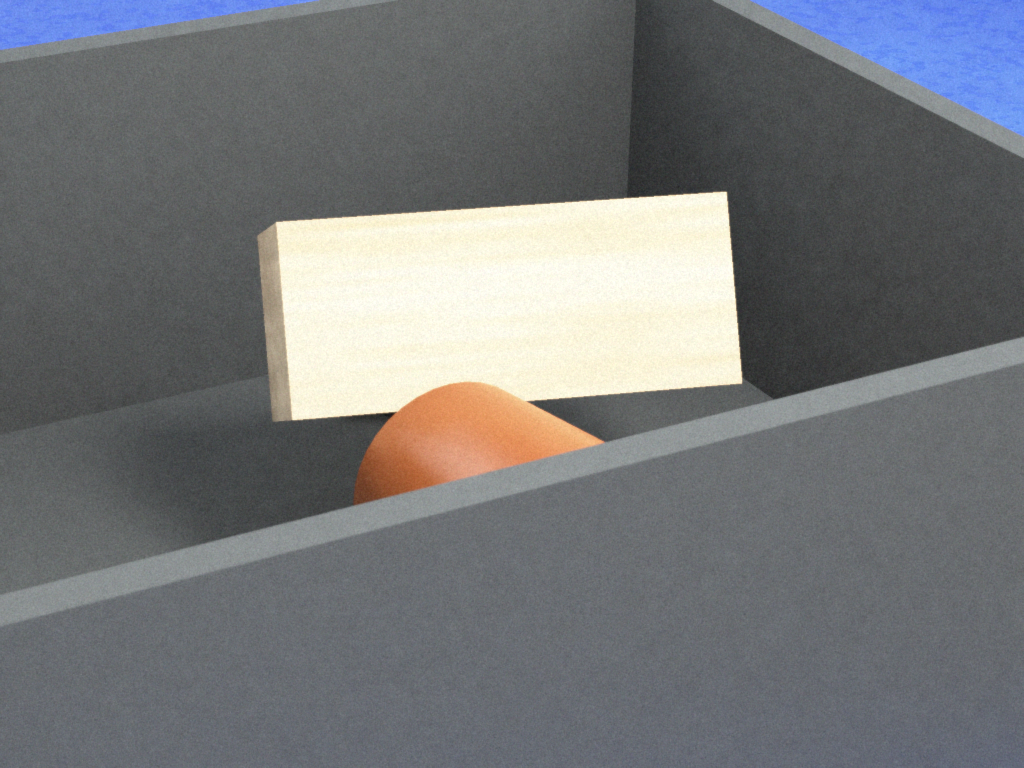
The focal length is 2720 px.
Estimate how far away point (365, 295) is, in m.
0.713
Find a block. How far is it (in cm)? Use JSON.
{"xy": [499, 303], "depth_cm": 72.0}
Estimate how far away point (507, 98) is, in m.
0.867
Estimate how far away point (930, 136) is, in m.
0.758
